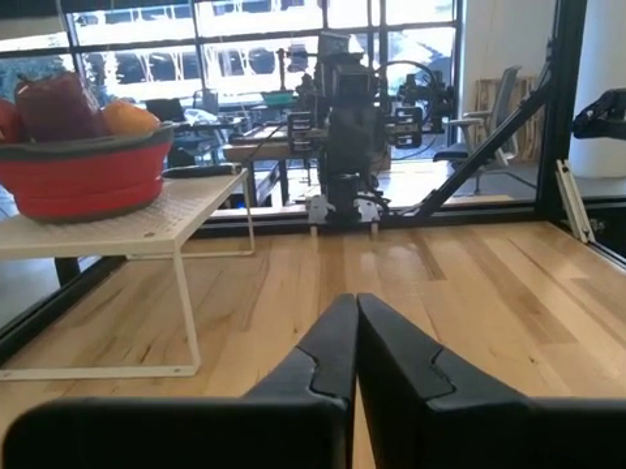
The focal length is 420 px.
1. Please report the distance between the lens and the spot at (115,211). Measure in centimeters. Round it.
42
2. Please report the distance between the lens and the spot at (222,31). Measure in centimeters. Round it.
404
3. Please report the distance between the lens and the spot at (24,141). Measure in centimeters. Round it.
39
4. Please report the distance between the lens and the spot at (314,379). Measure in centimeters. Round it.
6
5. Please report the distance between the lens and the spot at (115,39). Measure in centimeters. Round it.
401
